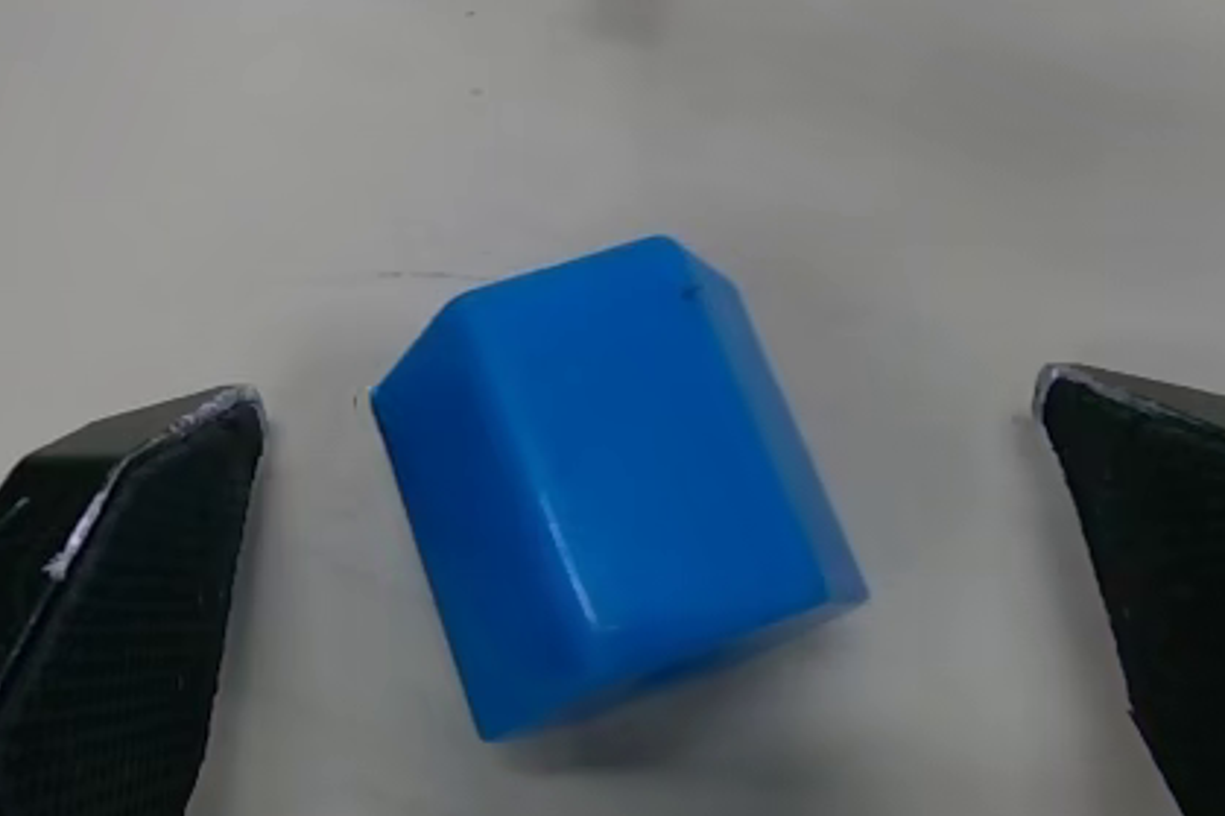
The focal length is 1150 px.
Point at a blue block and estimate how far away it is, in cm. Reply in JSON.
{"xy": [618, 507], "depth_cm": 7.6}
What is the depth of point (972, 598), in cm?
9.6
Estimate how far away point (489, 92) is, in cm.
11.9
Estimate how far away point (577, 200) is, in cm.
11.3
